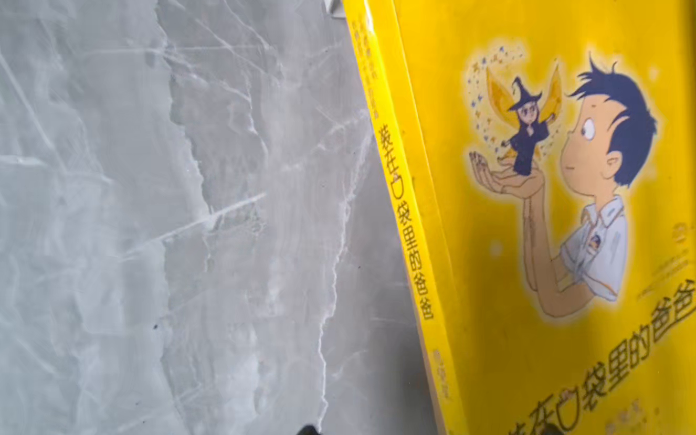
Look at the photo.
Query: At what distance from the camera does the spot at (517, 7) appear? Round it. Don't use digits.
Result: eleven centimetres
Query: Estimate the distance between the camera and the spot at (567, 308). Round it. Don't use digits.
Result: twelve centimetres
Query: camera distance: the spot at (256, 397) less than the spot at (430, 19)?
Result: no
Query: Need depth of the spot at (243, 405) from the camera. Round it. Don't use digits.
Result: fifteen centimetres
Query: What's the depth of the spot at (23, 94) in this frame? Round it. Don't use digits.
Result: fourteen centimetres
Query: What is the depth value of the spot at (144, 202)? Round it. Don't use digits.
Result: fifteen centimetres
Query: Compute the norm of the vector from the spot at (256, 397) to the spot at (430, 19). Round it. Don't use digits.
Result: fifteen centimetres
